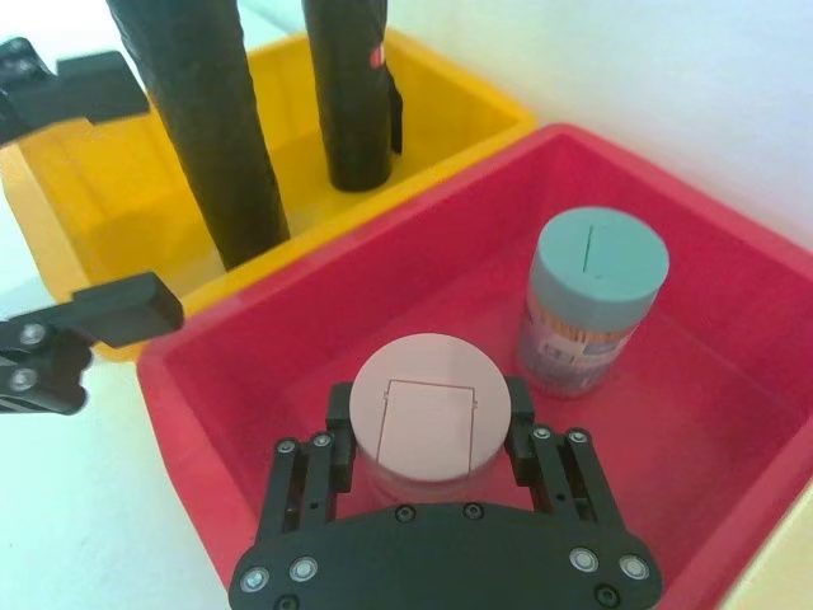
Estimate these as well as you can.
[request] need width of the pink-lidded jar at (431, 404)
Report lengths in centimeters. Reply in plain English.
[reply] The pink-lidded jar at (431, 404) is approximately 4.9 centimeters in width.
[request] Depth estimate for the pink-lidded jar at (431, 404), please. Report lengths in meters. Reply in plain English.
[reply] The pink-lidded jar at (431, 404) appears at a camera distance of 0.153 meters.
